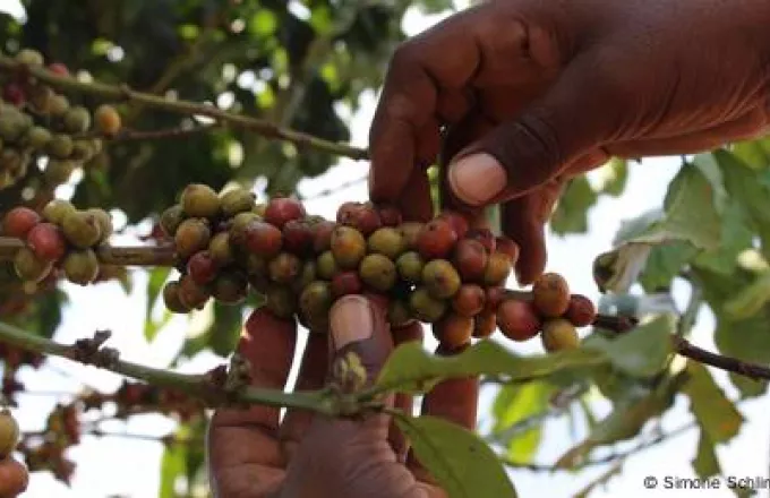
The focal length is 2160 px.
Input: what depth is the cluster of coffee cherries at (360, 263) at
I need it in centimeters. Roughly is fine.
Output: 62
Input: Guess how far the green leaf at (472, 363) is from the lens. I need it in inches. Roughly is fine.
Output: 21
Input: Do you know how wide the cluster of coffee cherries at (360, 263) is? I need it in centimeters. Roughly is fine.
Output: 4
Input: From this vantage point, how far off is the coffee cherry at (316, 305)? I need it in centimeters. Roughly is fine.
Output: 62
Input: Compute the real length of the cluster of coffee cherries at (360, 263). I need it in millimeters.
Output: 127
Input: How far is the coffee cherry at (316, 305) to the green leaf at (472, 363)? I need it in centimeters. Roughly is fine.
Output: 11
